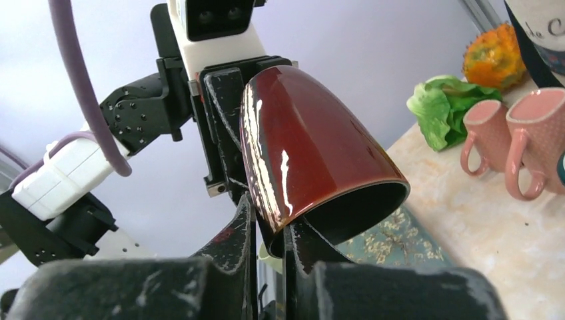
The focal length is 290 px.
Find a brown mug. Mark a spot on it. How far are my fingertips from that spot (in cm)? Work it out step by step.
Where the fingertips would meet: pixel (274, 201), depth ≈ 14.9 cm
Brown mug: pixel (324, 175), depth ≈ 10.7 cm
Forward = object depth − fingertip depth = 10.7 − 14.9 = -4.2 cm
Right of the fingertips ≈ 2.0 cm
Down from the fingertips ≈ -1.6 cm
Straight-line distance = √(forward² + right² + down²) = √((-4.2)² + 2.0² + (-1.6)²) = 4.9 cm
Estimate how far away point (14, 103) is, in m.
0.604
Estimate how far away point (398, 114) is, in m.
0.700
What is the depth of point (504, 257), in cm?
32.3
